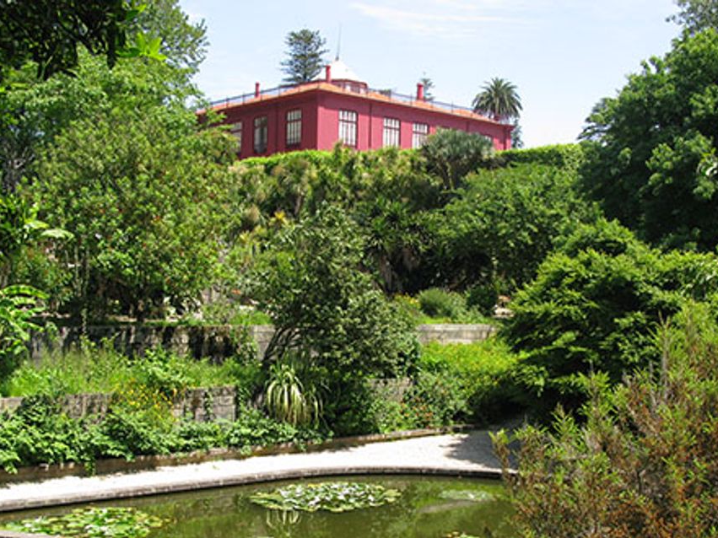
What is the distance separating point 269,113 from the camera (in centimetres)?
4536

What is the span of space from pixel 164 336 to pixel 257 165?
19344mm

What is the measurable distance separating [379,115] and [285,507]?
35106 mm

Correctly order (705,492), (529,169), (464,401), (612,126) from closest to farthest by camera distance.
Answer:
(705,492)
(464,401)
(612,126)
(529,169)

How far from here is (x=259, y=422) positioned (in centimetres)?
1550

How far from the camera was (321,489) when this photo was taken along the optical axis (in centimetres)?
1280

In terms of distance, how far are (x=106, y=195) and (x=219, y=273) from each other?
267 cm

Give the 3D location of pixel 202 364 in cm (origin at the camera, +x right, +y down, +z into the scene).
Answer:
(-295, 181, 1668)

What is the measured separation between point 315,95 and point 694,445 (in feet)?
128

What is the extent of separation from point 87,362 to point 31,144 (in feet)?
51.9

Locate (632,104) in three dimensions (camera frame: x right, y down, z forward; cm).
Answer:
(683, -412, 2195)

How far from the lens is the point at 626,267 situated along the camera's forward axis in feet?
50.9

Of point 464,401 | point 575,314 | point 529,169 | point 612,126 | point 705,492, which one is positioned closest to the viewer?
point 705,492

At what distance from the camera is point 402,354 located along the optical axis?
18340 mm

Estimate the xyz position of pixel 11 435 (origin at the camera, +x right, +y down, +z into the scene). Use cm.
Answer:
(-497, 238, 1262)

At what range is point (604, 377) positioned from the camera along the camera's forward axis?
6266 mm

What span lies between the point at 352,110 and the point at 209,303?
1030 inches

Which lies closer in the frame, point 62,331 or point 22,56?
point 22,56

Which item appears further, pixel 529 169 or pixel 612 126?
pixel 529 169

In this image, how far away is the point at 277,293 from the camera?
16.4 metres

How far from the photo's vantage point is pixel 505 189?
2654 centimetres

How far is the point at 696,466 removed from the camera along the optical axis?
14.7 feet

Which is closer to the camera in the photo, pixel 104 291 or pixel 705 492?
pixel 705 492
